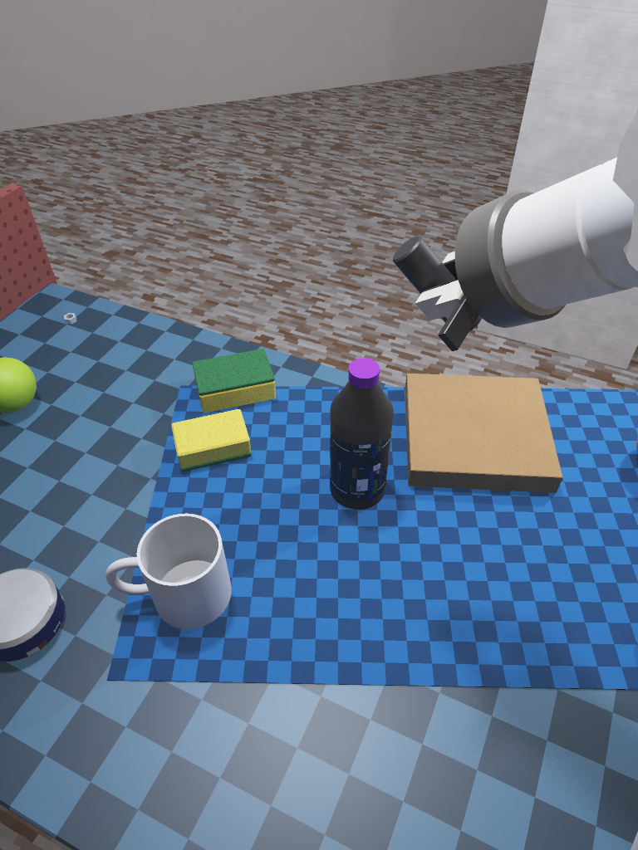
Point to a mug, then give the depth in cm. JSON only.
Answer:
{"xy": [178, 561], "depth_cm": 67.3}

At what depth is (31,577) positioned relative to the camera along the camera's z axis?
0.64 meters

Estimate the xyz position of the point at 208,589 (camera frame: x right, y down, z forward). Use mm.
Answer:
(-103, 154, 597)

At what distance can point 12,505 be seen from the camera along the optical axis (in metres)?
0.74

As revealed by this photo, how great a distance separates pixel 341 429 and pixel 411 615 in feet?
0.65

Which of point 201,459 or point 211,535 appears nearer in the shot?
point 211,535

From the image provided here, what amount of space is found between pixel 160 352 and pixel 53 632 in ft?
1.42

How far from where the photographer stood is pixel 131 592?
633mm

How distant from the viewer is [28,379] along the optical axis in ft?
2.69

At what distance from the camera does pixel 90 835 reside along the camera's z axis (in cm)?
51.3

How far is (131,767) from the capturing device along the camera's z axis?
0.55 m

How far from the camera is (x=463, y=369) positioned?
200.6 cm

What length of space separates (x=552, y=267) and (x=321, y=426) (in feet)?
1.65

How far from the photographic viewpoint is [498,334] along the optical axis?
2114mm

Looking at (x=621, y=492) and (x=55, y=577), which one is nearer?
(x=55, y=577)

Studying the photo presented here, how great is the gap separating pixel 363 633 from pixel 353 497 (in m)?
0.15

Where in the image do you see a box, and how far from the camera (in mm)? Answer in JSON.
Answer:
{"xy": [479, 434], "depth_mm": 767}

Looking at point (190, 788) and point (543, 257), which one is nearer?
point (543, 257)

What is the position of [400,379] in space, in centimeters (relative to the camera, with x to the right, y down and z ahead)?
(25.3, -14.0, 197.7)
